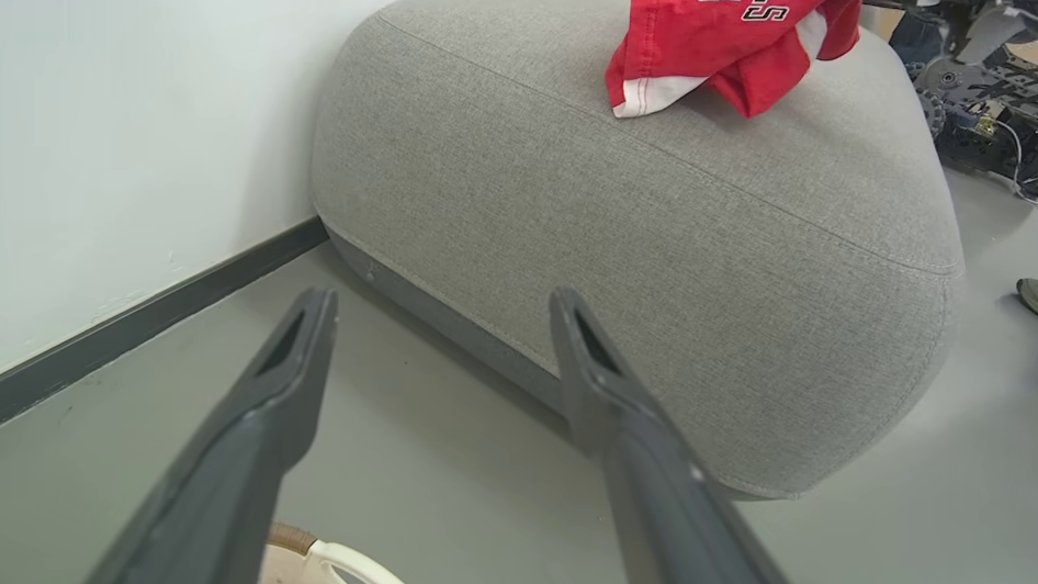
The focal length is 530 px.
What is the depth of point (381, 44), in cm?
44.9
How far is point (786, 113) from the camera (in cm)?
40.1
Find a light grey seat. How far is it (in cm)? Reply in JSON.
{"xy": [749, 237], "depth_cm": 35.2}
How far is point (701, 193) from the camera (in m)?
0.361
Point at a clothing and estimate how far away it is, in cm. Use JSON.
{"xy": [740, 12], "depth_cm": 32.6}
